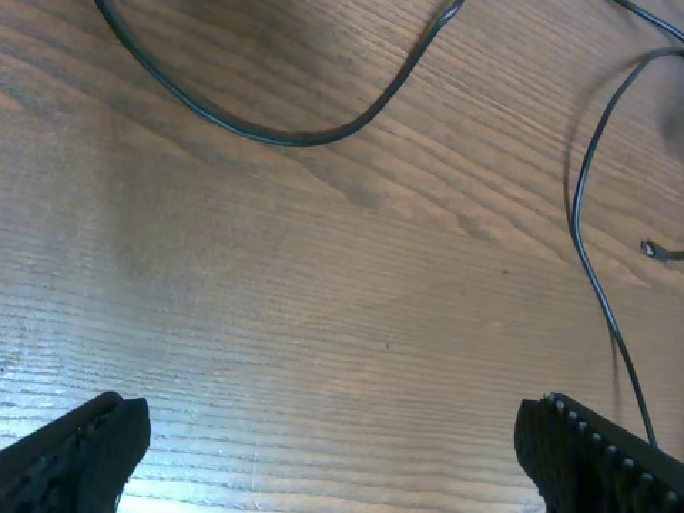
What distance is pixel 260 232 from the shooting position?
9.64 inches

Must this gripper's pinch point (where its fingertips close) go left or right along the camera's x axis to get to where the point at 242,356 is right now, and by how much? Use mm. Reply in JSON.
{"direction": "left", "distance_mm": 50}

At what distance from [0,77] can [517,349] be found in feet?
1.092

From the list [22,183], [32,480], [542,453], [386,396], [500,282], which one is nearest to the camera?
[32,480]

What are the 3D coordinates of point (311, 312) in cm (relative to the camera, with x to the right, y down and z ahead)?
(-1.7, 3.1, 25.9)

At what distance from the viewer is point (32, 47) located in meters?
0.199

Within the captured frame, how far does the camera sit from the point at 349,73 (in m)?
0.264

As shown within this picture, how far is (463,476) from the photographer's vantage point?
0.310 meters

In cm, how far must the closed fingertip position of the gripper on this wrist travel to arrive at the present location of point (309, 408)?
17.4

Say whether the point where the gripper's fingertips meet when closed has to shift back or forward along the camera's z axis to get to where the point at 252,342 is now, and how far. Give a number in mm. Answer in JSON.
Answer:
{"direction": "forward", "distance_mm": 150}

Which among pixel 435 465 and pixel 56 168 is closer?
pixel 56 168

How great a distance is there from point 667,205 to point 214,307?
1.269 feet

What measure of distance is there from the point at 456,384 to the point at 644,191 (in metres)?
0.236

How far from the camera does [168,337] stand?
0.227 metres

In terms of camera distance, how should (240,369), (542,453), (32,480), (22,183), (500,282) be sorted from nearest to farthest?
(32,480)
(542,453)
(22,183)
(240,369)
(500,282)

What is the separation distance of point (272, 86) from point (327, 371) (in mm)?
160

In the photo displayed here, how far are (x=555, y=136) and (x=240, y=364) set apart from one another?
270 millimetres

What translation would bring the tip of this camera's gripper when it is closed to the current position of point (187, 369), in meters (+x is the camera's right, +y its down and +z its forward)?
(-0.075, 0.023, 0.136)

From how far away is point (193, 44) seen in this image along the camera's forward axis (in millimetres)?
227

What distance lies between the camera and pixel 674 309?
0.406m

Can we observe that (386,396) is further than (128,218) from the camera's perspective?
Yes

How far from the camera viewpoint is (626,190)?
14.69 inches

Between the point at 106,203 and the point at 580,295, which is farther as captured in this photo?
the point at 580,295

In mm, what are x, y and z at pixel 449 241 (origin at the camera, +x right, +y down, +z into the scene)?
(69, -10, 299)

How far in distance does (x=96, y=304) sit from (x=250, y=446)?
0.108 m

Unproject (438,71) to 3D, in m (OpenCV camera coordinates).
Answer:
(0.060, -0.116, 0.291)

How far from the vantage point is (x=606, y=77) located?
0.359m
